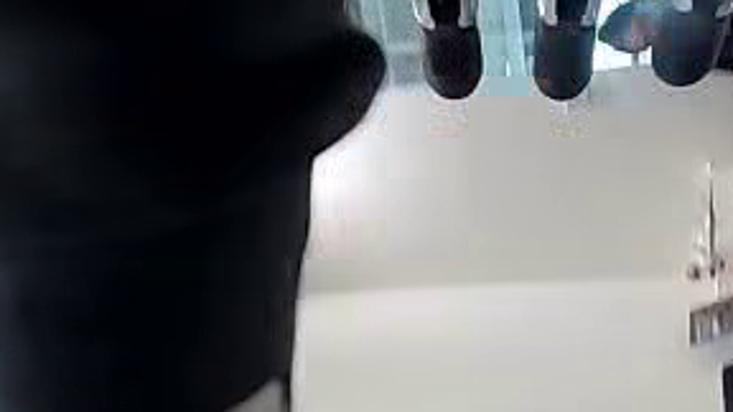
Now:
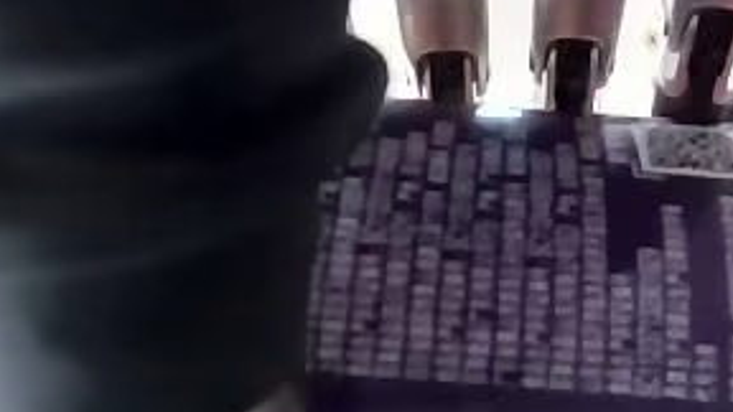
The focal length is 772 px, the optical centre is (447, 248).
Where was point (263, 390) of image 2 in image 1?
on the gripper
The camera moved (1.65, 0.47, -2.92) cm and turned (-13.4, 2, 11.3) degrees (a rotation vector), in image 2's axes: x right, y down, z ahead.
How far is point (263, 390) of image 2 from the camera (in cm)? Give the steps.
Same point in image 1: it moves with the camera, so can't triangulate
Depth by eye ≈ 6.8 cm
